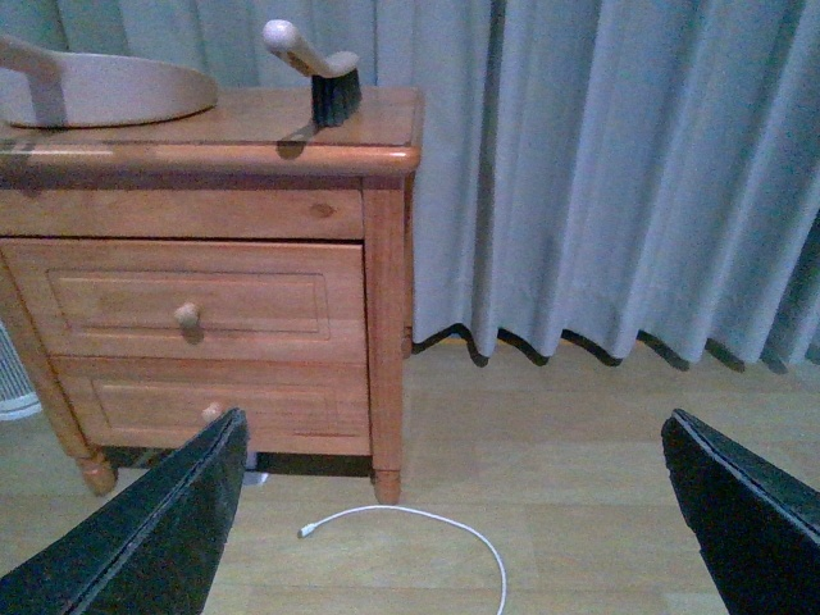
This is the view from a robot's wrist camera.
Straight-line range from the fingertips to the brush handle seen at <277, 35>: 44.5cm.
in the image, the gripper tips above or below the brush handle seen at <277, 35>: Below.
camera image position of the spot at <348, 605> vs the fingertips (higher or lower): Lower.
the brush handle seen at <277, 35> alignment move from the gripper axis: Left by 12.5cm, then up by 5.9cm.
